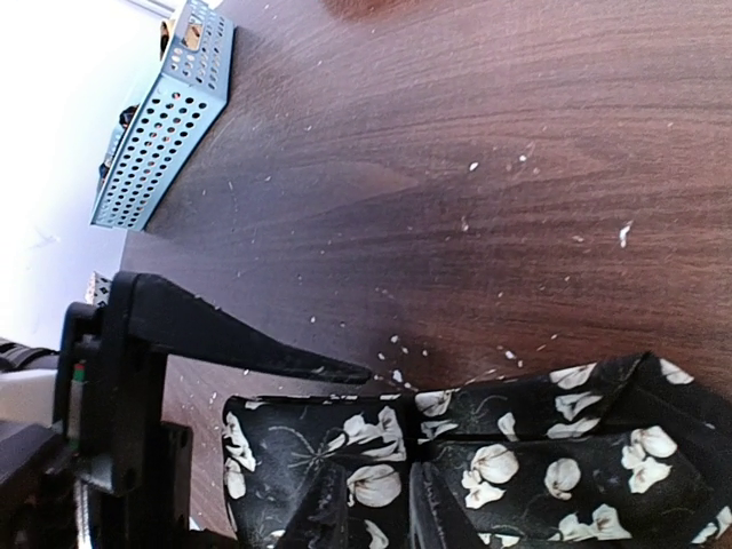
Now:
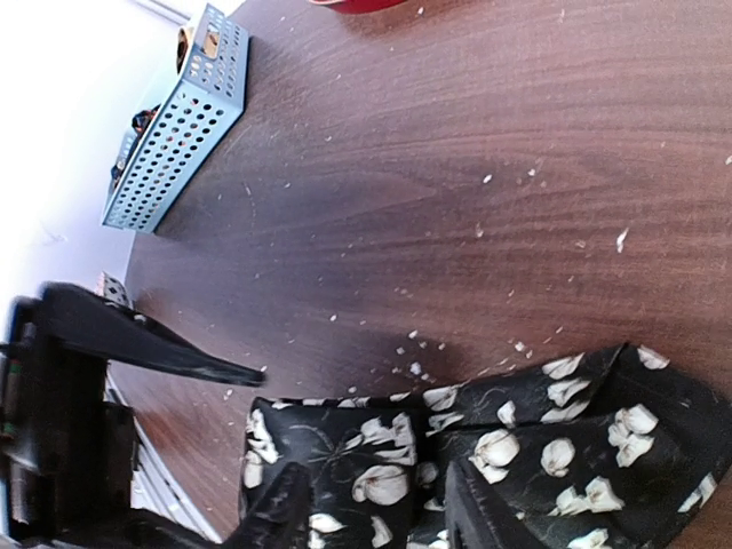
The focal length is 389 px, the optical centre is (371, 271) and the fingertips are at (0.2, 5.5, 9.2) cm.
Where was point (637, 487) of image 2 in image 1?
[650, 516]
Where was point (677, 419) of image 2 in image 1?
[700, 441]
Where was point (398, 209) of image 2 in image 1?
[379, 202]
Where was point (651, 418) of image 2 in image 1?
[671, 440]
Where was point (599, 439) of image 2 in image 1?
[612, 461]
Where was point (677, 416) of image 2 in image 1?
[701, 439]
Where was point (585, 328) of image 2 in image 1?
[584, 334]
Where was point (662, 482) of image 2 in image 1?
[679, 512]
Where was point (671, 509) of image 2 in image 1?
[685, 540]
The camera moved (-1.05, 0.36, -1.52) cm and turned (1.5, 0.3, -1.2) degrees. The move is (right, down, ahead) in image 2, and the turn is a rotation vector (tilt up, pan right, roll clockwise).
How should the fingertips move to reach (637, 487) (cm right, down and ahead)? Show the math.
In image 1: (650, 516)
Lens distortion: too large to triangulate
Depth by eye ≈ 8.9 cm
Right of the camera ≈ 8.3 cm
Down from the camera ≈ 6.8 cm
Offset = (right, down, depth) − fingertips = (8.3, 6.8, 8.9) − (0.2, 5.5, 9.2) = (8.1, 1.3, -0.3) cm
Between the fingers? no
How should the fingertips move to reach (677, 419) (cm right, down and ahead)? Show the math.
In image 1: (700, 441)
Lens distortion: too large to triangulate
Depth by eye ≈ 8.8 cm
Right of the camera ≈ 9.4 cm
Down from the camera ≈ 4.6 cm
Offset = (right, down, depth) − fingertips = (9.4, 4.6, 8.8) − (0.2, 5.5, 9.2) = (9.2, -0.9, -0.4) cm
Between the fingers? no
